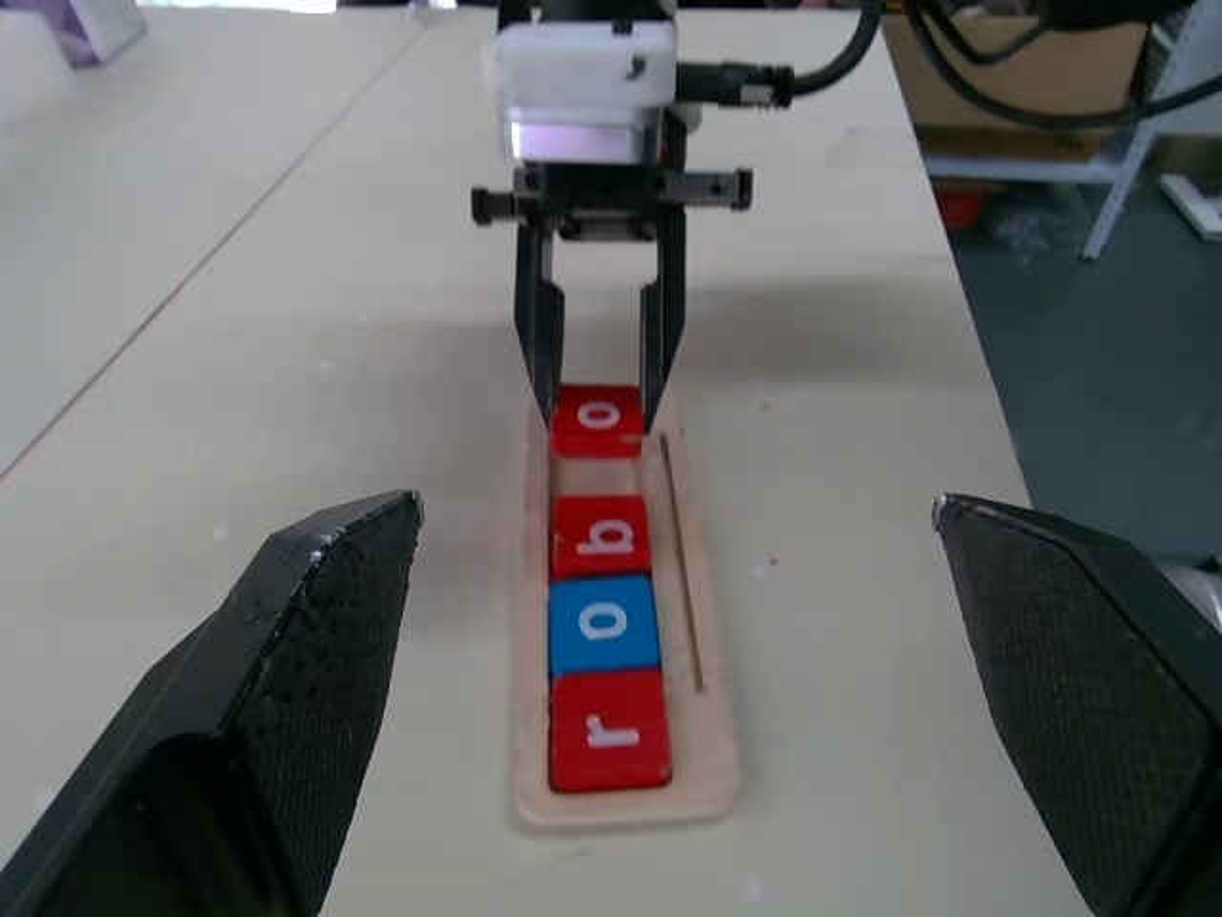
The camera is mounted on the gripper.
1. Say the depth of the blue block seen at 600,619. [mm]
Its depth is about 221 millimeters.
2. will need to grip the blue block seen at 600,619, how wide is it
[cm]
3.1 centimeters
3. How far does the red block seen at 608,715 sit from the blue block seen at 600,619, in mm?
Roughly 30 millimeters.
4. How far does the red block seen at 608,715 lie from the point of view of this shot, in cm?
Somewhere near 20.0 centimeters.
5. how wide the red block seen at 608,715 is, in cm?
3.1 centimeters or so.
